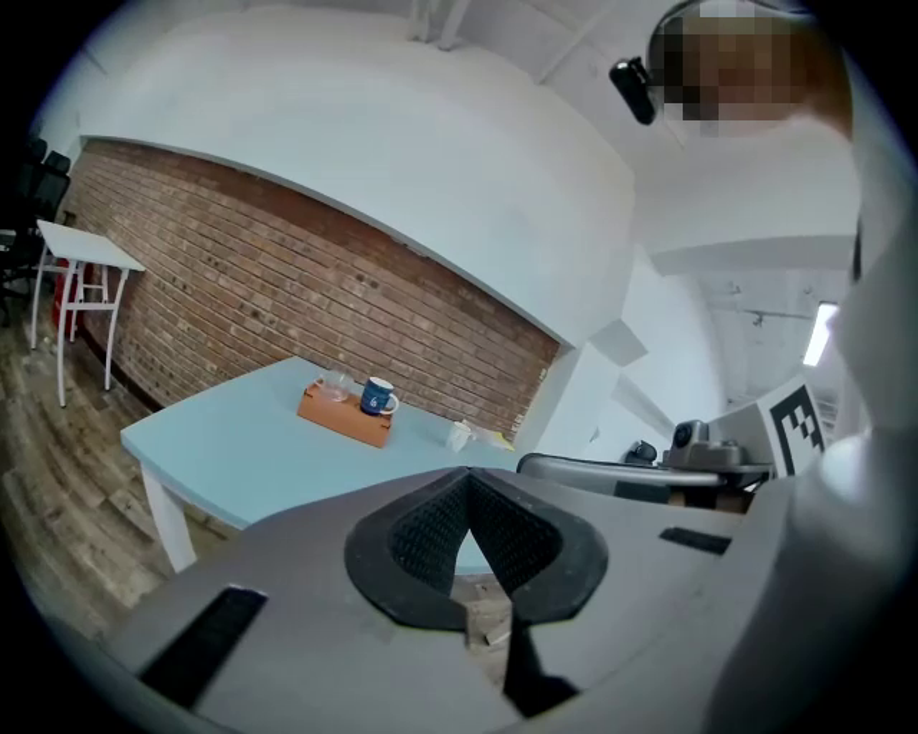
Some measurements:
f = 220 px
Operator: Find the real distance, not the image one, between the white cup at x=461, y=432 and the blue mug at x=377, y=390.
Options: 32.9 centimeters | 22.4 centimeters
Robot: 32.9 centimeters
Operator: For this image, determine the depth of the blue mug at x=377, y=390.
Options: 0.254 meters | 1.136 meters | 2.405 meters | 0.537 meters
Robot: 0.537 meters
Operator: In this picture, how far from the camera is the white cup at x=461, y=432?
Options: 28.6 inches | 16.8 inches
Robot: 28.6 inches
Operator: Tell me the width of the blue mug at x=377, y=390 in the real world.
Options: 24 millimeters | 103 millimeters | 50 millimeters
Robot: 103 millimeters
